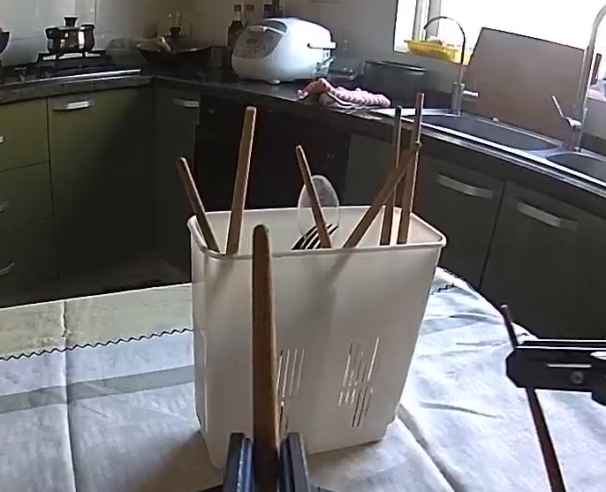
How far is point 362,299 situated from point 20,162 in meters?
1.589

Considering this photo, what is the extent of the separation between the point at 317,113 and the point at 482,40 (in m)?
0.650

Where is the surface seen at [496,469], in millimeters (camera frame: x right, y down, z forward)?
(144, 158, 354)

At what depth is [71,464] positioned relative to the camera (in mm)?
317

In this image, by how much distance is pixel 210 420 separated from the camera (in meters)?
0.314

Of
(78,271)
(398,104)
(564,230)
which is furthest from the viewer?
(78,271)

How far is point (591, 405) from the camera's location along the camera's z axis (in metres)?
0.436

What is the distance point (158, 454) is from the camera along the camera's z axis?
0.338 m

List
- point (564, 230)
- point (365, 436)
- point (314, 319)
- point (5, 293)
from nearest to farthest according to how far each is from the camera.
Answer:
point (314, 319), point (365, 436), point (564, 230), point (5, 293)

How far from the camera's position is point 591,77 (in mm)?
1207

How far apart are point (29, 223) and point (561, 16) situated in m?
1.825

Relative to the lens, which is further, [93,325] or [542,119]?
[542,119]

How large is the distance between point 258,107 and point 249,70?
283 mm

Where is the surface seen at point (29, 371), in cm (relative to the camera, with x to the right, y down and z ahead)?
(-22.5, 9.9, 40.0)

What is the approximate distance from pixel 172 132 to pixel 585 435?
1639mm

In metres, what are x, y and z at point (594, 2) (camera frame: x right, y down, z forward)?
(0.873, -0.755, 1.348)

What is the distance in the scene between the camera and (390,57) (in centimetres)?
178.3

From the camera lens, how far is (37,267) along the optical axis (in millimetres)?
1733

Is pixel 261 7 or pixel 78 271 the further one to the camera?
pixel 261 7

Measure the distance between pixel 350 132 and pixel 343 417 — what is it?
0.992m

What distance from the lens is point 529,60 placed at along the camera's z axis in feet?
4.646

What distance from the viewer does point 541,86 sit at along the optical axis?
1.379 metres

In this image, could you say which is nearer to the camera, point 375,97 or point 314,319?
point 314,319
